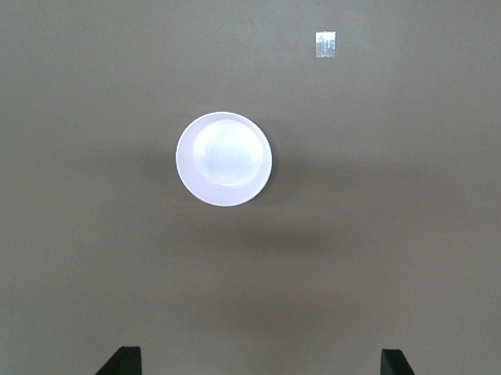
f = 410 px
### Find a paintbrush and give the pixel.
Can't see any paintbrush.

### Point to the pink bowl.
(x=224, y=157)

